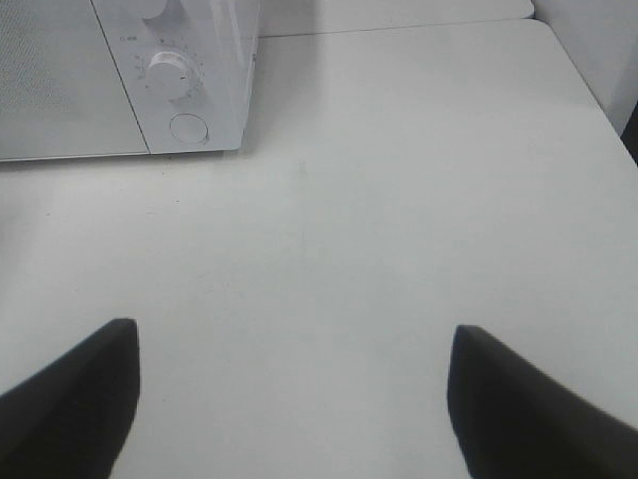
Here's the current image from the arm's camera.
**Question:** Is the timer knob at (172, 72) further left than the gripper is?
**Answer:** Yes

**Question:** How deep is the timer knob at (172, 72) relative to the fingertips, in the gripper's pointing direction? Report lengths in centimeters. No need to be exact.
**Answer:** Looks like 35 centimeters.

